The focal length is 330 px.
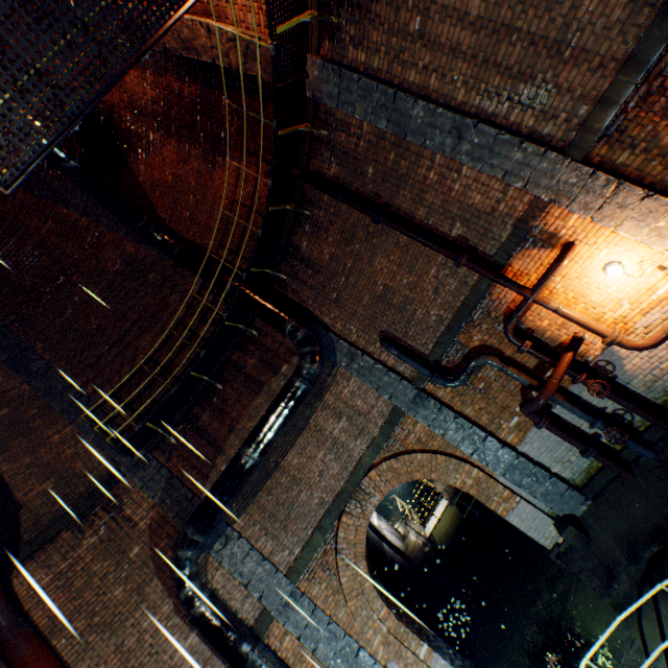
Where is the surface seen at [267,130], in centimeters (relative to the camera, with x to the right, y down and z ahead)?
(-159, -486, 800)

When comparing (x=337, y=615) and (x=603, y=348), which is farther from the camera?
(x=337, y=615)

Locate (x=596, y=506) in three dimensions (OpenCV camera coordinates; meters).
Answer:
(5.54, 3.64, 7.04)

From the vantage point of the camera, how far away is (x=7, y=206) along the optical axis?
8.73 m

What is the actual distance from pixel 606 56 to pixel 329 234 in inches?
222

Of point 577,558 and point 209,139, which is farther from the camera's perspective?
point 209,139

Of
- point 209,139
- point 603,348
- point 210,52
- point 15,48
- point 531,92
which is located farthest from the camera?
point 209,139

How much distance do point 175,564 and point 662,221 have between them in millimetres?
10737

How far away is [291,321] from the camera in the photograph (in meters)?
8.23

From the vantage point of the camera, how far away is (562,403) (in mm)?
6891

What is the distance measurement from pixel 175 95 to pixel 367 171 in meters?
5.14

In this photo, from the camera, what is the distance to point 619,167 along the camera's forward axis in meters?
4.93

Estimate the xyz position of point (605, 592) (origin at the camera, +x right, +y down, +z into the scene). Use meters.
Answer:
(4.93, 4.68, 6.05)

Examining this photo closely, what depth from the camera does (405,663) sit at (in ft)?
23.4

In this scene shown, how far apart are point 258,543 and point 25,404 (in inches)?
278

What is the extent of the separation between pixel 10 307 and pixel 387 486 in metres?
11.1

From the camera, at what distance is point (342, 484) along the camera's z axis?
28.3 ft

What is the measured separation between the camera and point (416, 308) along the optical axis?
316 inches

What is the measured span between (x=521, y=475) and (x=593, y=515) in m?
1.46

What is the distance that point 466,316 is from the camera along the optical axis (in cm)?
746

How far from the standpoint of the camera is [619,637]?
5539 millimetres

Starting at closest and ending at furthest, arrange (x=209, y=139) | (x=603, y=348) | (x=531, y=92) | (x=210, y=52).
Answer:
(x=531, y=92), (x=603, y=348), (x=210, y=52), (x=209, y=139)

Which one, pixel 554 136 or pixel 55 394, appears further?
pixel 55 394
